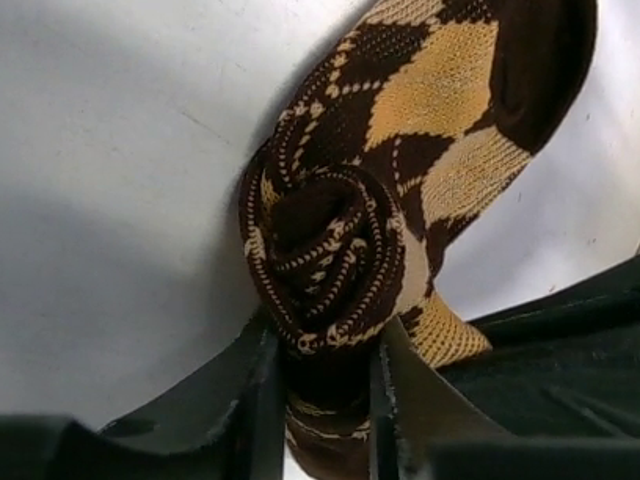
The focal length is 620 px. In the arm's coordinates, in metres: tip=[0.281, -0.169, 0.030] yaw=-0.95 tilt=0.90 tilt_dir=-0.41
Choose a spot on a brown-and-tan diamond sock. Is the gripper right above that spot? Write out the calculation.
Brown-and-tan diamond sock: at (457, 77)
Where the gripper would land: (272, 281)
Offset right in the image ≈ 0.051 m
Offset up in the image ≈ 0.049 m
Image right, in the arm's axes = (cos(yaw), sin(yaw)) = (cos(-0.95), sin(-0.95)) = (0.582, -0.813)
Image up, in the arm's axes = (-sin(yaw), cos(yaw)) = (0.813, 0.582)
Move = offset right * image right + offset up * image up = 0.051 * (0.582, -0.813) + 0.049 * (0.813, 0.582) = (0.070, -0.013) m
New position = tip + move = (0.281, -0.169) + (0.070, -0.013) = (0.351, -0.182) m
Length of the move = sqrt(0.070^2 + (-0.013)^2) = 0.071 m
Lined up (within 0.02 m)? 0.071 >= 0.02, so no
